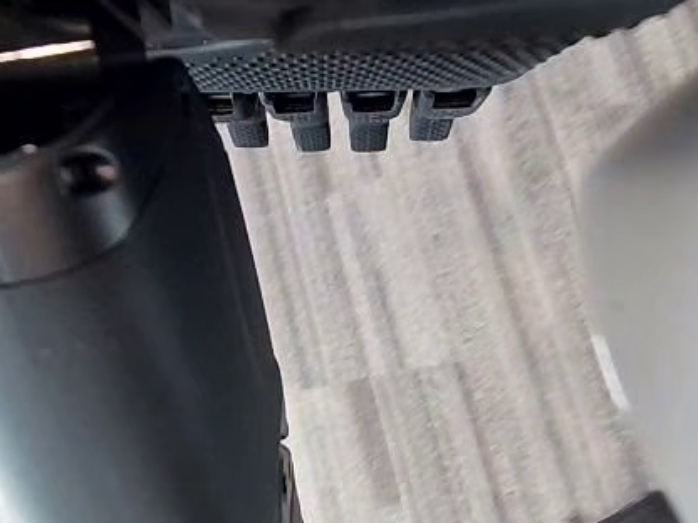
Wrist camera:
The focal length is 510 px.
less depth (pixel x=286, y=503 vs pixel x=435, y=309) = pixel x=286, y=503
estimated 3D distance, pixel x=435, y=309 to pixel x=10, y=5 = 0.611 m
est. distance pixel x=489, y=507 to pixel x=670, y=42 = 0.555 m
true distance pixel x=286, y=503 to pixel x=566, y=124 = 0.591 m
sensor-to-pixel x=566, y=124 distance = 0.584 m
